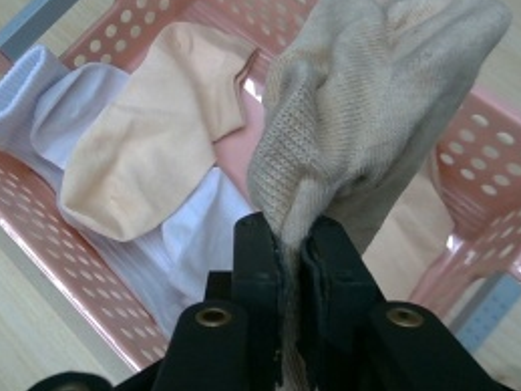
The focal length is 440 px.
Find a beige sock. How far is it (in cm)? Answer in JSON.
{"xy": [141, 160], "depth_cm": 28.8}
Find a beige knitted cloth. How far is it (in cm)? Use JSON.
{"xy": [373, 75], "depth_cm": 9.1}
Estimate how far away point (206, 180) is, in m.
0.286
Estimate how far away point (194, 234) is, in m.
0.258
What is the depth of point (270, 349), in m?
0.078
